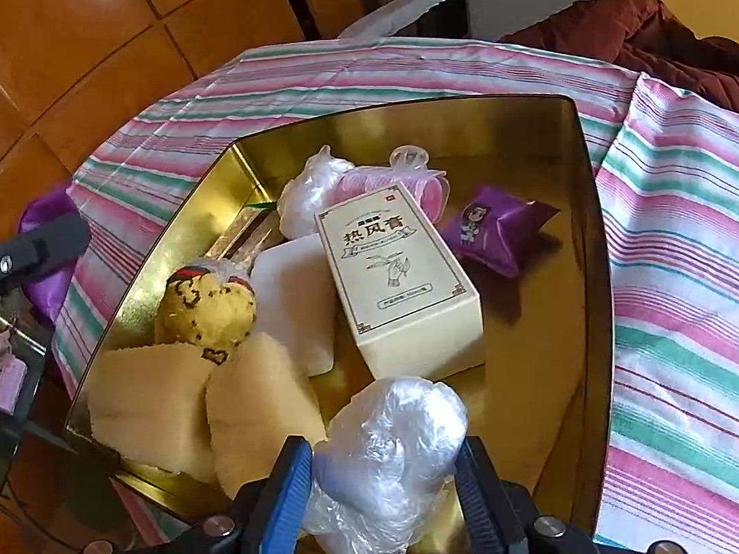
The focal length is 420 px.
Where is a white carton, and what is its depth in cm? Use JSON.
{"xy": [411, 304], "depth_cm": 16.4}
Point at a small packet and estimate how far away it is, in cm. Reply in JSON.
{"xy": [494, 231], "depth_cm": 20.3}
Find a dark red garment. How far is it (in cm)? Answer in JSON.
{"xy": [641, 23], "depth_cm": 33.7}
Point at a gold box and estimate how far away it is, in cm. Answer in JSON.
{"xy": [539, 396], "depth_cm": 18.4}
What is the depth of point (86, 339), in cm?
32.6
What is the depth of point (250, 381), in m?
0.15
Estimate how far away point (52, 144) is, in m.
0.60
